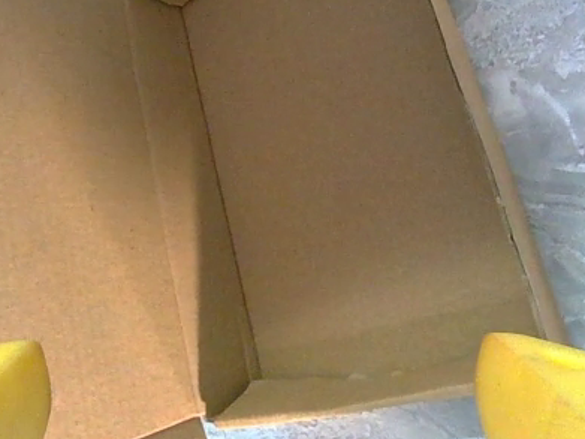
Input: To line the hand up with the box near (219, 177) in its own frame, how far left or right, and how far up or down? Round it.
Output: Move the gripper 2cm left and 7cm down.
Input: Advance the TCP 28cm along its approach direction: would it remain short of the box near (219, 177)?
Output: no
